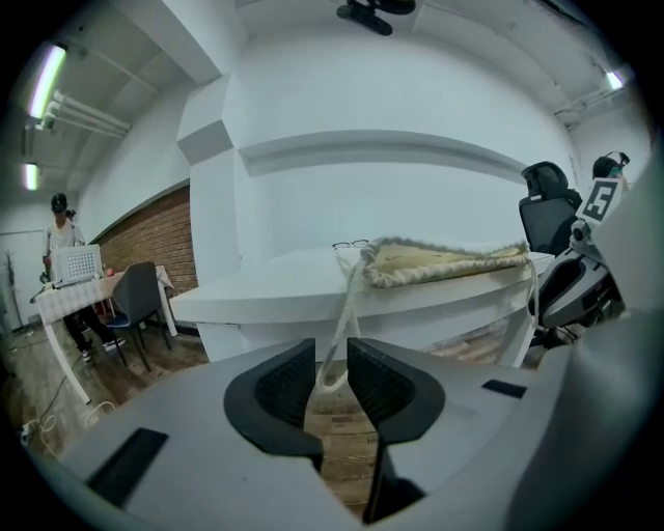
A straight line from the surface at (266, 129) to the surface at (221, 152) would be 35 cm long.
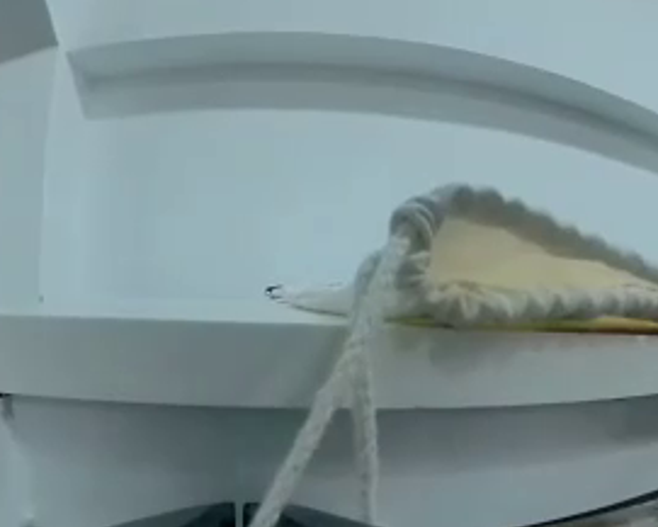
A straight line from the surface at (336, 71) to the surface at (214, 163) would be 49 cm long.
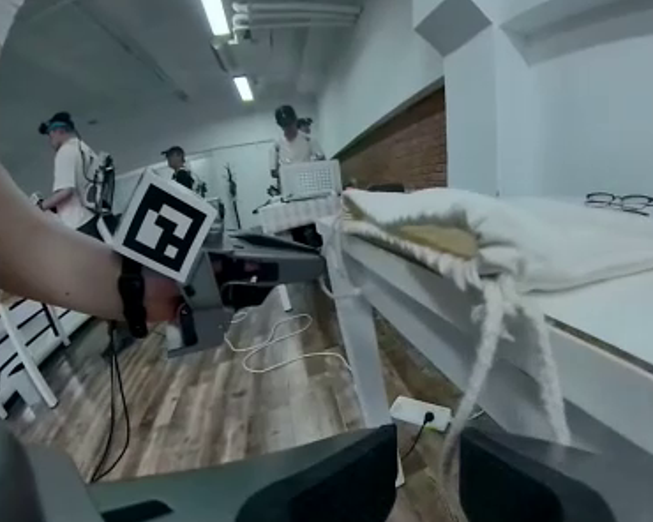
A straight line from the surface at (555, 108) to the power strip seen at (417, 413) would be 136 cm long.
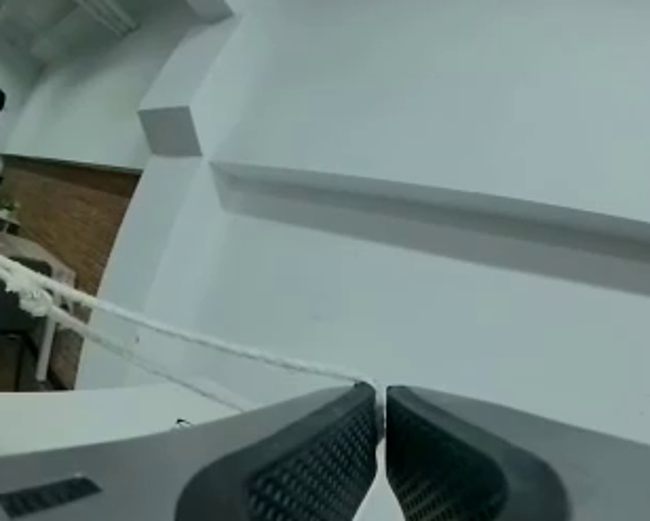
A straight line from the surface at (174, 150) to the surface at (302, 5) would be 96 cm long.
